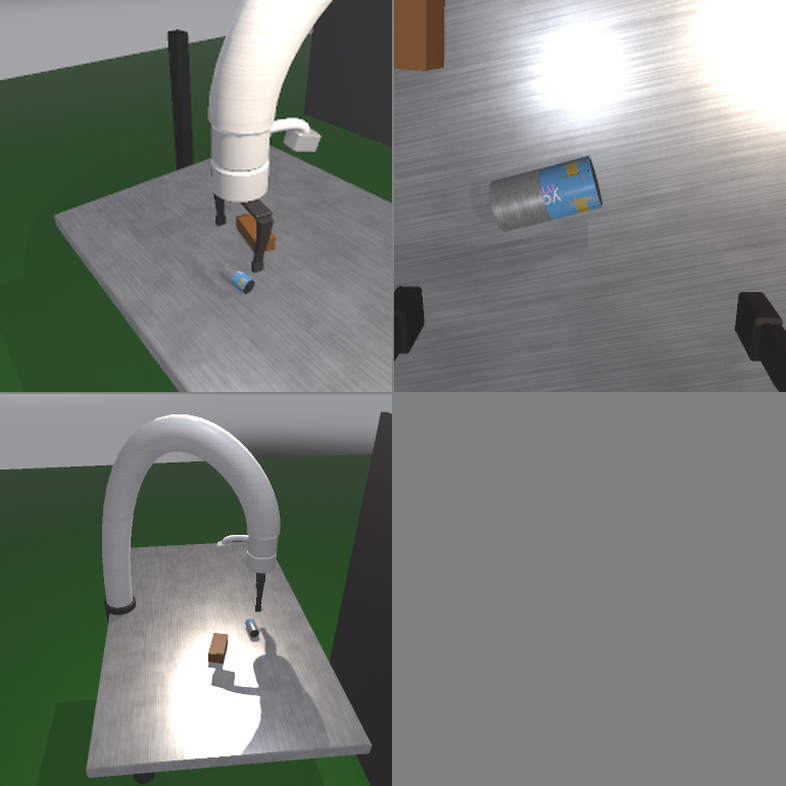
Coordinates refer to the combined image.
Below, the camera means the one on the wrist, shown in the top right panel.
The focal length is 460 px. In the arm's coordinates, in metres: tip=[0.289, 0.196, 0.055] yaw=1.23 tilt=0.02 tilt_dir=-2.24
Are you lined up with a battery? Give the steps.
Battery: at (545, 193)
Spot straight below the gripper: (582, 205)
Error right in the picture: about -0.017 m
Error up in the picture: about 0.014 m
Picture right, in the arm's axes = (cos(yaw), sin(yaw)) = (cos(1.23), sin(1.23)) = (0.334, 0.942)
Picture up, in the arm's axes = (-sin(yaw), cos(yaw)) = (-0.942, 0.334)
Move = error right * picture right + error up * picture up = -0.017 * (0.334, 0.942) + 0.014 * (-0.942, 0.334) = (-0.019, -0.011) m
Target = tip + move = (0.289, 0.196) + (-0.019, -0.011) = (0.270, 0.185) m
Length of the move = sqrt((-0.019)^2 + (-0.011)^2) = 0.022 m
Lined up (within 0.02 m)? 0.022 >= 0.02, so no
